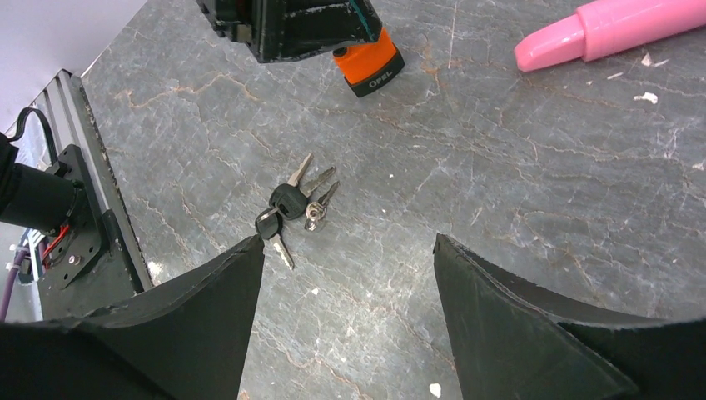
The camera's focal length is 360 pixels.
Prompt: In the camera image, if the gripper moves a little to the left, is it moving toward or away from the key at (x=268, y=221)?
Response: toward

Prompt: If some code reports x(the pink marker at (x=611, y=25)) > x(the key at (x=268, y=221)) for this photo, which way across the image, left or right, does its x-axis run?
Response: right

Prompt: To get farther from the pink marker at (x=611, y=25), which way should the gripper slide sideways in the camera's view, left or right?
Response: left

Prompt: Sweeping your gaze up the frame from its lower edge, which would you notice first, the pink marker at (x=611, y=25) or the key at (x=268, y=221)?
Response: the key

